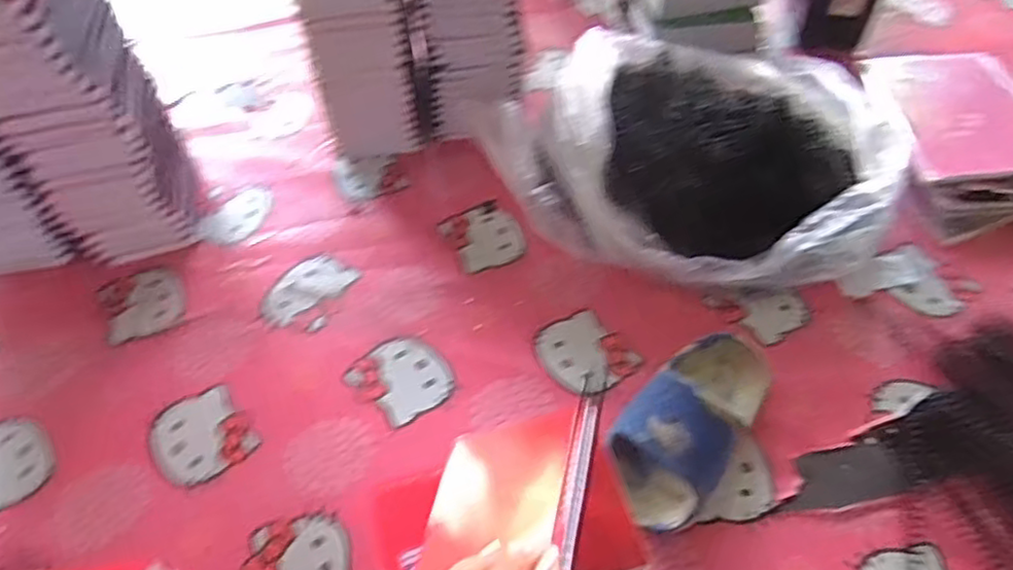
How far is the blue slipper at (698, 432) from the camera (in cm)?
51.5
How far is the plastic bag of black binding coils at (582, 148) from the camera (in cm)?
65.6
